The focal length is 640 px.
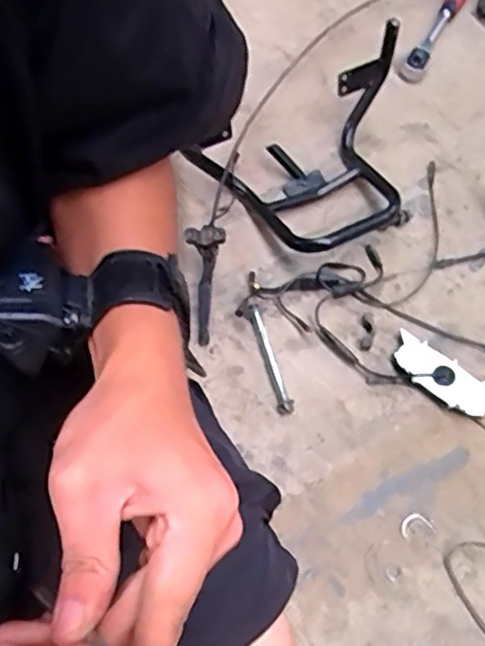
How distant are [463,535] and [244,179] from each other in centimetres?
55.5

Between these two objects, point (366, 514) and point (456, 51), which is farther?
point (456, 51)

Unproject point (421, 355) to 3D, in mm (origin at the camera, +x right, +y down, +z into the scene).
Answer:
(224, 42, 799)

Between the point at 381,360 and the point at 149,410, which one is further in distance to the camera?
the point at 381,360

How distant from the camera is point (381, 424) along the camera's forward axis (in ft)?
2.556

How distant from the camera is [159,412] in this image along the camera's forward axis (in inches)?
10.17

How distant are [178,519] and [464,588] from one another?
1.934ft

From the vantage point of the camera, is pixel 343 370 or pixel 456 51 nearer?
pixel 343 370

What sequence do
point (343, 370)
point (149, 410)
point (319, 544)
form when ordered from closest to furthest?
point (149, 410) → point (319, 544) → point (343, 370)

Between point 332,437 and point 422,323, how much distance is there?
19.3 cm

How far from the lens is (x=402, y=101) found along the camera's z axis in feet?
3.189

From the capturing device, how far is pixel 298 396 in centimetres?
78.4

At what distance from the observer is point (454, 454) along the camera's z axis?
75.9 cm

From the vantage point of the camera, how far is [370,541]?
71.4cm

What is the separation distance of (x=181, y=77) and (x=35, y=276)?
4.59 inches

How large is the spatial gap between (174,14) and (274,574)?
34.3 centimetres

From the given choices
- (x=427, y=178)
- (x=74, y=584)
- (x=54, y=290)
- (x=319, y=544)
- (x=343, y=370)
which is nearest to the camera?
(x=74, y=584)

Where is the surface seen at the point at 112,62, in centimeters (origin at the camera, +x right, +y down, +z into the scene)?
(-5.6, -11.1, 29.5)

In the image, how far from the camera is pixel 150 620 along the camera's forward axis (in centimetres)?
21.2

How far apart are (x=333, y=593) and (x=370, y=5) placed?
33.05 inches

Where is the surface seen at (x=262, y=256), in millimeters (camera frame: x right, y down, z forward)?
(26, -85, 871)

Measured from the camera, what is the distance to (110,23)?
287mm

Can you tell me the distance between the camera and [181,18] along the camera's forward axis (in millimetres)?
313
